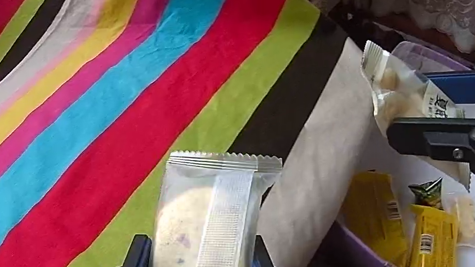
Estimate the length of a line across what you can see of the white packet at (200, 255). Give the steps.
True span ~ 3.4 cm
Edge pixels: (153, 251), (251, 261)
Span in pixels = sqrt((251 - 153)**2 + (261 - 251)**2) = 99 px
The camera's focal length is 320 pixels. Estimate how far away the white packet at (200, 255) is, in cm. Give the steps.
Depth = focal length * true span / span in pixels = 320 * 3.4 / 99 = 11.0 cm
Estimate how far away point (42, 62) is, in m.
0.375
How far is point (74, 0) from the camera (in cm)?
39.8
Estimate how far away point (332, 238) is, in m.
0.226
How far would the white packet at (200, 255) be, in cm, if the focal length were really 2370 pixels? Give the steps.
Depth = focal length * true span / span in pixels = 2370 * 3.4 / 99 = 81.4 cm
